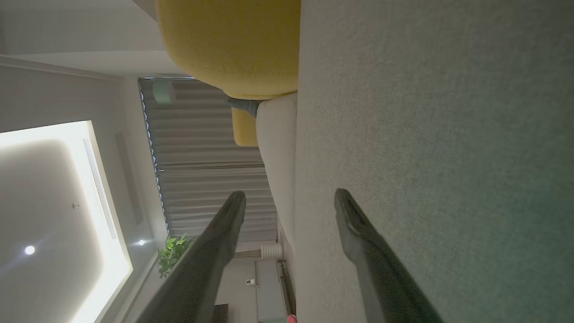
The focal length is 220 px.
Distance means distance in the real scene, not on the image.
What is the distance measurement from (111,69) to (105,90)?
2.431 feet

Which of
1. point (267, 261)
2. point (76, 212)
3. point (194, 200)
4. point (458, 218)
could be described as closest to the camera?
point (458, 218)

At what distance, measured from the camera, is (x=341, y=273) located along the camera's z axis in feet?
0.782

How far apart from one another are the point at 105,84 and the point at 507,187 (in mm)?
4017

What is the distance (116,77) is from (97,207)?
72.80 inches

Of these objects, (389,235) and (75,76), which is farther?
(75,76)

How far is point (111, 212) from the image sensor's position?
295.0 cm

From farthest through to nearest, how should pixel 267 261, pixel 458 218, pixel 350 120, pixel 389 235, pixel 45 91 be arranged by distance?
pixel 267 261 → pixel 45 91 → pixel 350 120 → pixel 389 235 → pixel 458 218

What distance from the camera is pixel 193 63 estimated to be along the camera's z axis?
509 mm

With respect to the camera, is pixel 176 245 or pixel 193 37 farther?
pixel 176 245

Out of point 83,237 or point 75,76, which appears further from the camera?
point 83,237

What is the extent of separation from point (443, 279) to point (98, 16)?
224.6cm

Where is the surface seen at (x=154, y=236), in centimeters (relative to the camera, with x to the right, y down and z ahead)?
(-248.8, 106.6, 410.6)

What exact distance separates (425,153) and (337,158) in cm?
11.7

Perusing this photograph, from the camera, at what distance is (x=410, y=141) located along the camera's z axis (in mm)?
129

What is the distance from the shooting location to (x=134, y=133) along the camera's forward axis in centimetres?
347.1

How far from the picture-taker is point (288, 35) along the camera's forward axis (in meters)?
0.497

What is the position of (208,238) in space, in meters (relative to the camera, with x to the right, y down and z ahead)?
(-0.029, 0.022, 0.080)

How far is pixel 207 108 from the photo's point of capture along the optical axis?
353.7 centimetres

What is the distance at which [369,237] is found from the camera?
7.9 centimetres

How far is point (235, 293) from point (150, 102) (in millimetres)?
3185

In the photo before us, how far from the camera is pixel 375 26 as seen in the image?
0.507 feet

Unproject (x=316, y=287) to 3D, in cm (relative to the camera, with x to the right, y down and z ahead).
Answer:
(4.4, 16.4, 33.4)
